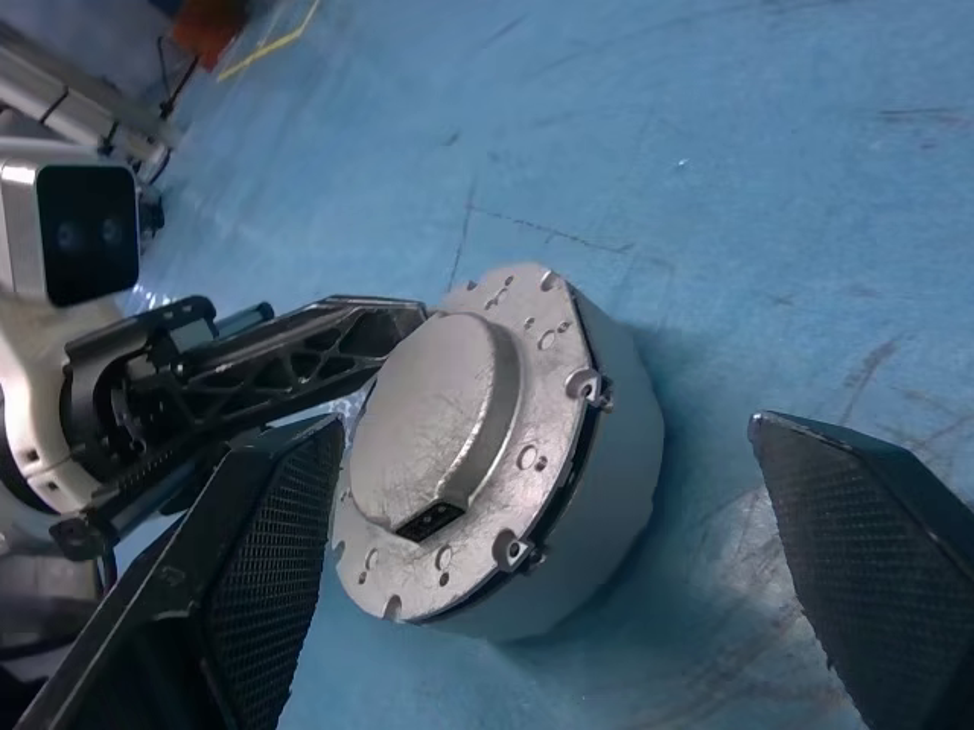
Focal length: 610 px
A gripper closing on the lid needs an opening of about 77 millimetres.
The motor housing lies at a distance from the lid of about 39 millimetres.
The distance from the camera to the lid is 137 millimetres.
